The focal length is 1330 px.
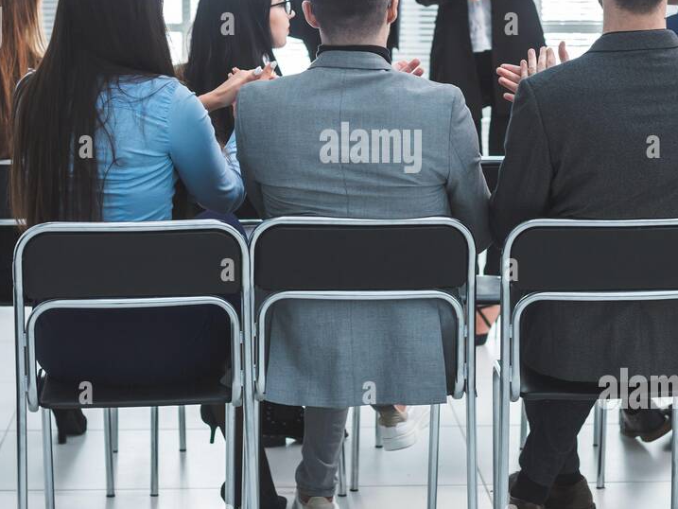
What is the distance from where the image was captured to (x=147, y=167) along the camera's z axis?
2575 mm

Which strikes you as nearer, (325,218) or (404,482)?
(325,218)

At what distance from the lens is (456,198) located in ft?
8.26

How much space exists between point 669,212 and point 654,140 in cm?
14

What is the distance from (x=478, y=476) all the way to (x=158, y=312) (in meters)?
1.14

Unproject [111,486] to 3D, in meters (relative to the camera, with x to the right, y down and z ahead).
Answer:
(-0.54, 0.55, 3.20)

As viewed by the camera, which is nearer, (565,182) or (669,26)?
(565,182)

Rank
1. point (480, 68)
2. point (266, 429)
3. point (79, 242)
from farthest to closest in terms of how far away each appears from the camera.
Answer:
point (480, 68)
point (266, 429)
point (79, 242)

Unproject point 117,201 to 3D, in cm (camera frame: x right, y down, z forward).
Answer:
(-43, -10, 257)

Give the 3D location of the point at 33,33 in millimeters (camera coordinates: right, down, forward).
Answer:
(-763, -552, 3327)

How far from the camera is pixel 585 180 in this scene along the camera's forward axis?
2476 millimetres

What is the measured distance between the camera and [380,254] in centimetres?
230

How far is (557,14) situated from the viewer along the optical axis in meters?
4.96

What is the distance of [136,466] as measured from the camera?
3415mm

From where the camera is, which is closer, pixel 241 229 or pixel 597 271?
pixel 597 271

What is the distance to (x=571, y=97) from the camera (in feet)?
8.01

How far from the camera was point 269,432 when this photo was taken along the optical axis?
3498 millimetres

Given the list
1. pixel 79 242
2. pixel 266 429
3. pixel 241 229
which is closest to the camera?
pixel 79 242

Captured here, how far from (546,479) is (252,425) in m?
0.74

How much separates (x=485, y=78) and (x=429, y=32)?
1.01 metres

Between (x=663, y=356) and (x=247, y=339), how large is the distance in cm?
78

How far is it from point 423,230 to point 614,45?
21.1 inches

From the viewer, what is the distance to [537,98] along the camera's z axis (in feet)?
8.04
